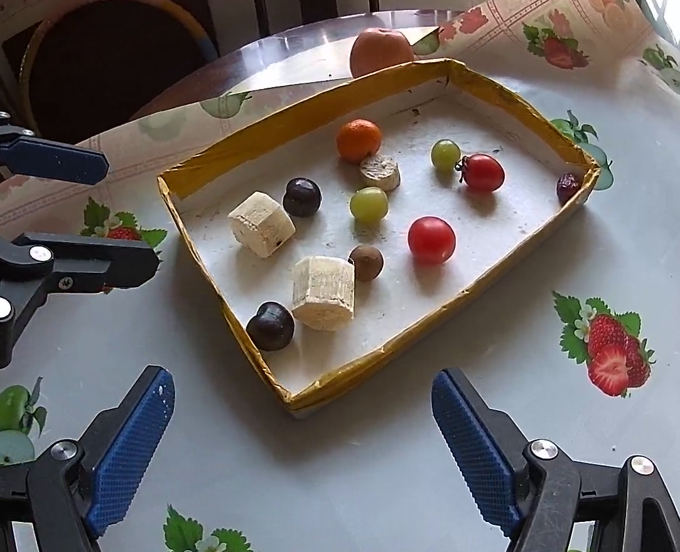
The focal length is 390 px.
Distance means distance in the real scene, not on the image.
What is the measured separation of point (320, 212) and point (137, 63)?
1.213 m

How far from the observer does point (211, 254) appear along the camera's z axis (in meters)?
0.255

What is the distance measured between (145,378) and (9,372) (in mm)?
226

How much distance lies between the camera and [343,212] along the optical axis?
27.4cm

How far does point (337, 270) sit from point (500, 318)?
0.108m

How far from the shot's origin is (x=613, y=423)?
182 millimetres

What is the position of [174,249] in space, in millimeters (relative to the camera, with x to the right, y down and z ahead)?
(-120, -19, 263)

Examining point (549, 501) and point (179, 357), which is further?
point (179, 357)

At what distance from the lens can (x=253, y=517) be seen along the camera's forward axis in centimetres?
16.1

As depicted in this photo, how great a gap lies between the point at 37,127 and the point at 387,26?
4.530 ft

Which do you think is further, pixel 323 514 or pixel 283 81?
pixel 283 81

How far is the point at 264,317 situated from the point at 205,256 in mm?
80

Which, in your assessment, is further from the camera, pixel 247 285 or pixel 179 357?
pixel 247 285

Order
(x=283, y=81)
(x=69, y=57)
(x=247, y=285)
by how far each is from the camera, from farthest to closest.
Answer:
(x=69, y=57), (x=283, y=81), (x=247, y=285)

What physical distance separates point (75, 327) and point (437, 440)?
25.1 centimetres

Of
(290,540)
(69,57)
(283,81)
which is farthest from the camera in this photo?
(69,57)

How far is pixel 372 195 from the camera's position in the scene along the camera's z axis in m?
0.256

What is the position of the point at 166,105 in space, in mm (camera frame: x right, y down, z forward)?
(-234, -236, 454)

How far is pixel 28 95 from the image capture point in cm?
97.6

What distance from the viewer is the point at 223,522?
15.9cm

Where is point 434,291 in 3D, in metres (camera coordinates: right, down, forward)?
(0.058, 0.010, 0.235)

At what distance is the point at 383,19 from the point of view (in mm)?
602

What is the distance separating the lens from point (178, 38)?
3.319ft
